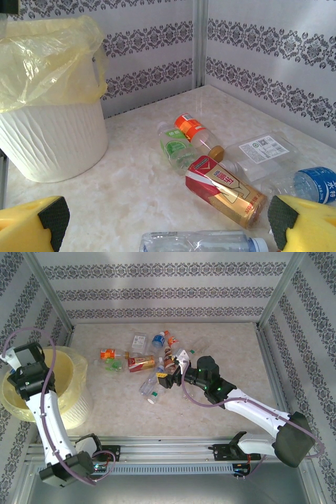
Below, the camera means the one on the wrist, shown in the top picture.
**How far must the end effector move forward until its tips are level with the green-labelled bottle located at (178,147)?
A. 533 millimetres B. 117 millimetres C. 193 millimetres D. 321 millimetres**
D

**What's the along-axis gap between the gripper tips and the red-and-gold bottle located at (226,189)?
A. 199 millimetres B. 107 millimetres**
A

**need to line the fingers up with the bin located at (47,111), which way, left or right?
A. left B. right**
A

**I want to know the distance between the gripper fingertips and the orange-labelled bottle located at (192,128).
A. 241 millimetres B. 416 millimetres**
B

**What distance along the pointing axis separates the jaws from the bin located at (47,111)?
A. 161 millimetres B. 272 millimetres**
B

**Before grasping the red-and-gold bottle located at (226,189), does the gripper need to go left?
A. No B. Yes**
A

